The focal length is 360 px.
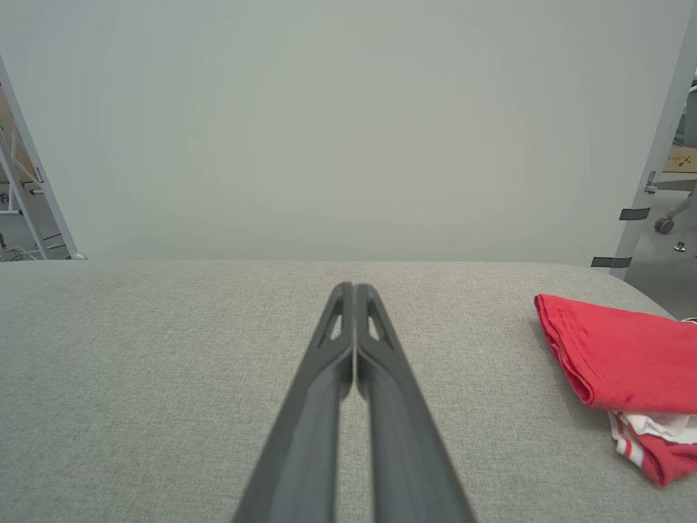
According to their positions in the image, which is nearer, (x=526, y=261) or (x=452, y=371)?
(x=452, y=371)

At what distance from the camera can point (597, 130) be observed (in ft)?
1.88

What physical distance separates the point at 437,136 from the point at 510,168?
0.14 metres

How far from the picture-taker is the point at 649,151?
0.57 m

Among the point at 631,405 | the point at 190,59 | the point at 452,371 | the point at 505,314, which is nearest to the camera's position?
the point at 631,405

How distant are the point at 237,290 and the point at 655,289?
4.396 ft

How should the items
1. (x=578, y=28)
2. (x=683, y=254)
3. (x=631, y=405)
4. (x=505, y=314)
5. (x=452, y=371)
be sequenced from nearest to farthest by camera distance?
(x=631, y=405)
(x=452, y=371)
(x=505, y=314)
(x=578, y=28)
(x=683, y=254)

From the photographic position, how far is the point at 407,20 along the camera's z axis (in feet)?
1.78

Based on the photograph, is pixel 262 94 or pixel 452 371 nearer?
pixel 452 371

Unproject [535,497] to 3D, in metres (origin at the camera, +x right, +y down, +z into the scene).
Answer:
(0.115, 0.146, 0.218)

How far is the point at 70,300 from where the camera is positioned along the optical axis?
1.382 ft

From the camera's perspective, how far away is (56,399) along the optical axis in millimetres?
284

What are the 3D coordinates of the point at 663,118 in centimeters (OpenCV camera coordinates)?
(49.4, -22.5, 54.7)

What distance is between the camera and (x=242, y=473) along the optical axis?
23.1 centimetres

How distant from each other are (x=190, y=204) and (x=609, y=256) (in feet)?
2.75

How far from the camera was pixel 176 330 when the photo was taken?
1.190ft

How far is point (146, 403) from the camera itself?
28.0 cm

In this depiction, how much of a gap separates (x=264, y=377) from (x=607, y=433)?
0.27 metres

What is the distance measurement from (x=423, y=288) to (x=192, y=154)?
54.0 centimetres

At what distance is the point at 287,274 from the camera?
19.06 inches

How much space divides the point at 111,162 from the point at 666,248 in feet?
6.19

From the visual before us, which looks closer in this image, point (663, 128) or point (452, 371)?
point (452, 371)

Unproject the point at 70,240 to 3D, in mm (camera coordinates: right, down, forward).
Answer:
(-693, -51, 857)
